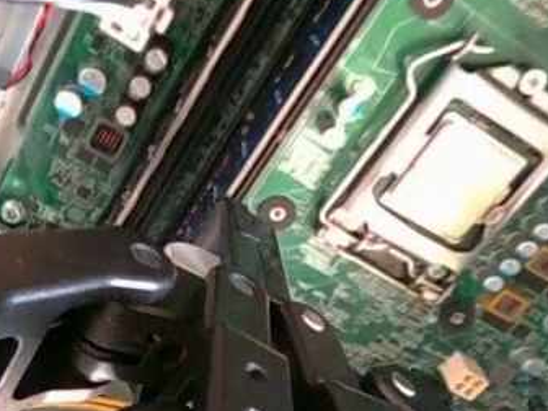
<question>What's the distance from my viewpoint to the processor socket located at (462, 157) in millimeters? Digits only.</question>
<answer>191</answer>
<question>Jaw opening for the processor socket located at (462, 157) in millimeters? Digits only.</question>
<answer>67</answer>
